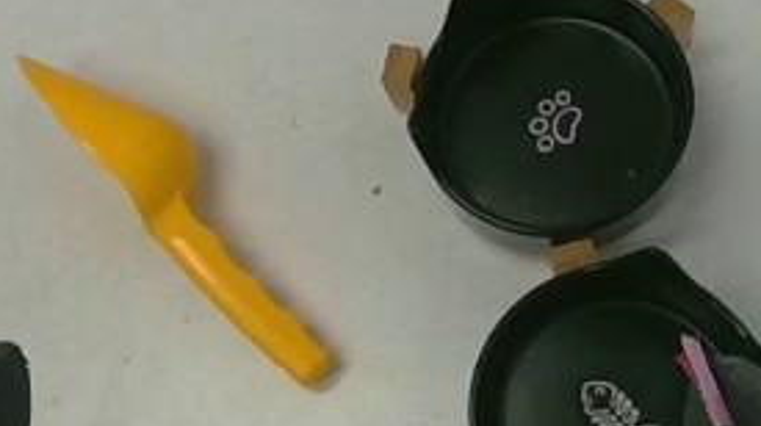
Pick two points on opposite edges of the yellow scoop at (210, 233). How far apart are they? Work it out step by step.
True size: about 18.9 cm
Endpoints: (84, 81), (325, 371)
Size in the image = sqrt((325 - 84)^2 + (371 - 81)^2) = 377 px
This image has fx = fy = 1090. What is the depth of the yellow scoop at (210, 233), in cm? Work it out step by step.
Depth = focal length * true size / size in the image = 1090 * 18.9 / 377 = 54.6 cm
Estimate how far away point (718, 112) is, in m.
0.538
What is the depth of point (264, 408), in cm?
54.1
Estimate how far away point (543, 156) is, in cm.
51.9
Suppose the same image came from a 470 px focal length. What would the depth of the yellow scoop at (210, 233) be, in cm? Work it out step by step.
Depth = focal length * true size / size in the image = 470 * 18.9 / 377 = 23.6 cm
